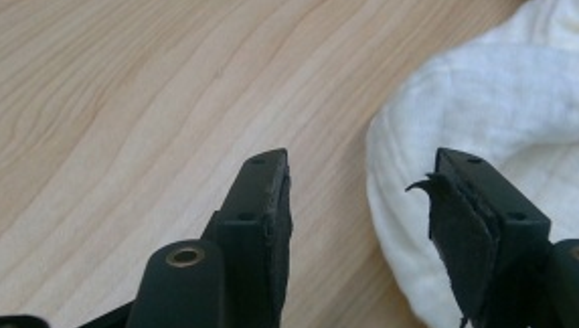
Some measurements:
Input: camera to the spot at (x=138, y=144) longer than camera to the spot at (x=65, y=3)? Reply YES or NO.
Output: NO
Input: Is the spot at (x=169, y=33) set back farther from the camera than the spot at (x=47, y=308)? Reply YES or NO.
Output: YES
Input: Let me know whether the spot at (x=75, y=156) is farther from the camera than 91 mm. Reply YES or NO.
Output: YES
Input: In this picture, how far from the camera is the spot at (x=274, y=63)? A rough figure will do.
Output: Approximately 190 mm.
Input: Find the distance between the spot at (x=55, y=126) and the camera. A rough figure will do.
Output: Roughly 175 mm from the viewpoint.
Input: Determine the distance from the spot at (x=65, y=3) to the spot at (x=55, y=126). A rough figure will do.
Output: Approximately 71 mm.
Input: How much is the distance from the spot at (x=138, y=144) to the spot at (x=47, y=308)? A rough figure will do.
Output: Around 63 mm, point to point.
